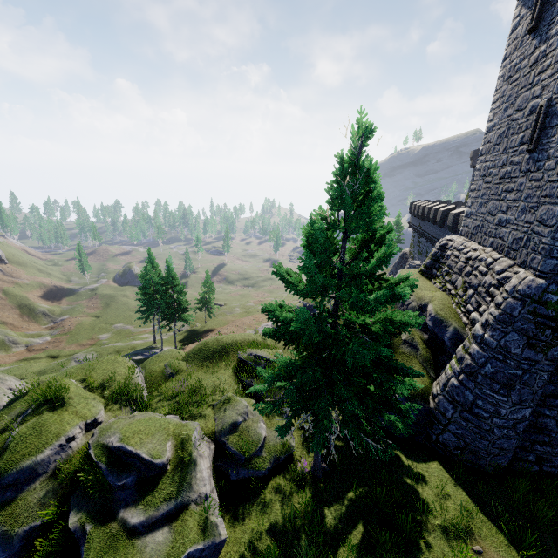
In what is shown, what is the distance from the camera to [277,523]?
9.52 meters

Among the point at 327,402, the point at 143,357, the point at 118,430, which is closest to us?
the point at 327,402

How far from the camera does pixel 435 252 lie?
64.5ft

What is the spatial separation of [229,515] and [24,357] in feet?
183

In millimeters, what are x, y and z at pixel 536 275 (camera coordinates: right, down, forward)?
(10057, -119, 10891)

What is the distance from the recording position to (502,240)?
1365 centimetres

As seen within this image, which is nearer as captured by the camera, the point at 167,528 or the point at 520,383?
the point at 167,528

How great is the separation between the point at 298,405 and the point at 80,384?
12408mm

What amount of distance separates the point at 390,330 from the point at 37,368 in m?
53.8

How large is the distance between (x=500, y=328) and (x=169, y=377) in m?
17.9

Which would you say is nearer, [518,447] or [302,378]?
[302,378]

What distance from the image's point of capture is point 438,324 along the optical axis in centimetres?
1441

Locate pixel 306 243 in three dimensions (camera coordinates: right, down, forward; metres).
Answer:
(0.82, -1.06, 8.35)

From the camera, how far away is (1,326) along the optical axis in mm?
56719

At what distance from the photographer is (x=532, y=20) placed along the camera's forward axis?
1319 centimetres

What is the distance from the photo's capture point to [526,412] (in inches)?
421

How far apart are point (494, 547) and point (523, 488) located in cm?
329

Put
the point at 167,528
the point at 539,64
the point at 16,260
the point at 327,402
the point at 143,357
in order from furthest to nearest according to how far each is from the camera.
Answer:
the point at 16,260
the point at 143,357
the point at 539,64
the point at 167,528
the point at 327,402

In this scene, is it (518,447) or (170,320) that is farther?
(170,320)

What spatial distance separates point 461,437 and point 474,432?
0.57 metres

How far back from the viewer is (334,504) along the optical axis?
1004cm

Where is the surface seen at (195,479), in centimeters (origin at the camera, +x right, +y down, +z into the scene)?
(-282, 681, 945)

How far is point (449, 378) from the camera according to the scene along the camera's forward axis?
12336 mm
